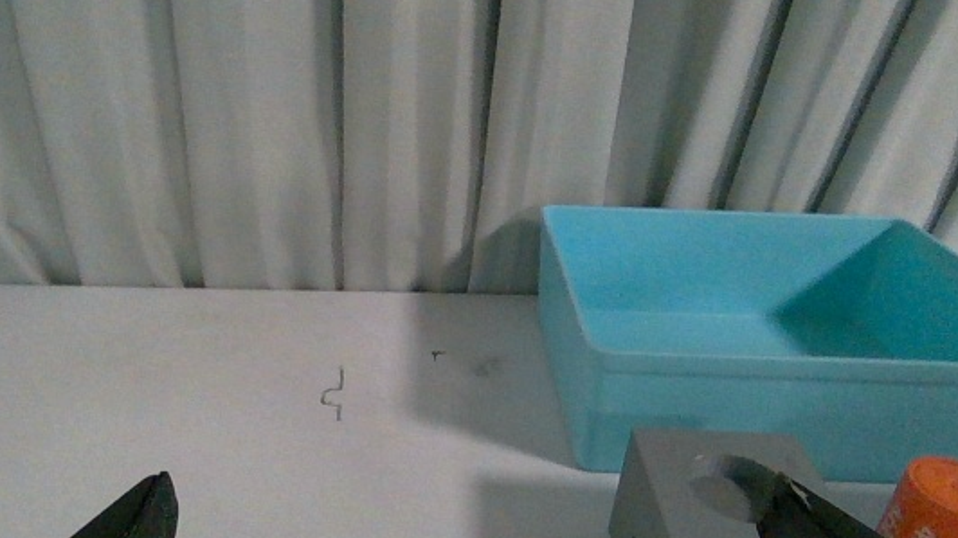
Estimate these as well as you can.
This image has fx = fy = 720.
How far sideways must you move the gripper to be aligned with the orange cylinder?
1: 25.9 cm left
2: 25.9 cm right
2
After going 40 cm forward, am I still short of the orange cylinder?
1: Yes
2: No
2
